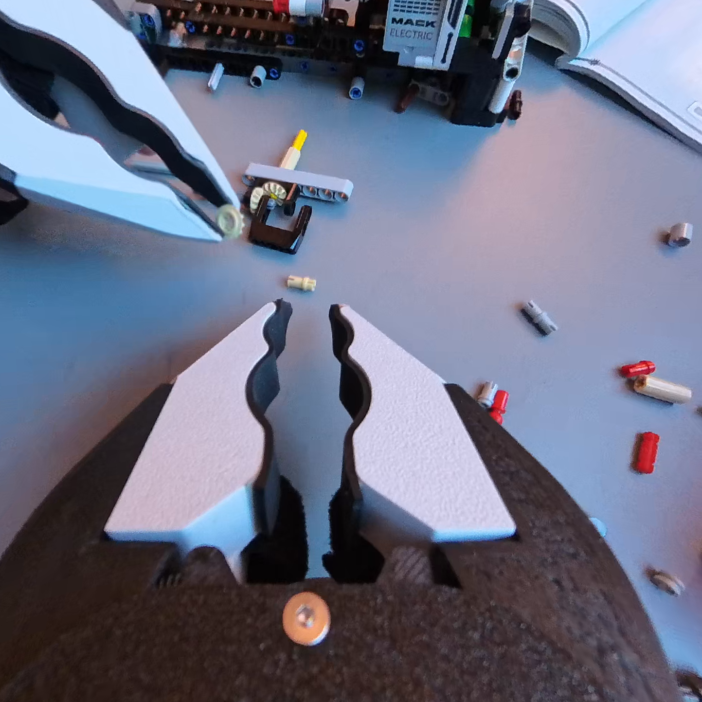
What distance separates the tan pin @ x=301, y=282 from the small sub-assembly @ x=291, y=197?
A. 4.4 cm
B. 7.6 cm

A.

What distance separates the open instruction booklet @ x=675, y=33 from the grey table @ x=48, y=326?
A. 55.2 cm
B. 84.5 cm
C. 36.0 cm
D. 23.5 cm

C.

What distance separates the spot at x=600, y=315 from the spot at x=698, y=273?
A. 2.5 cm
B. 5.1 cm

B.

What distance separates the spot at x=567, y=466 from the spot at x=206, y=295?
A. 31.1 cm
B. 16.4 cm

B.

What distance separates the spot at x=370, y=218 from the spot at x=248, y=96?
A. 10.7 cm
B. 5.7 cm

A.

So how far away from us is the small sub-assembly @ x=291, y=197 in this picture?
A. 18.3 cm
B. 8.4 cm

A.

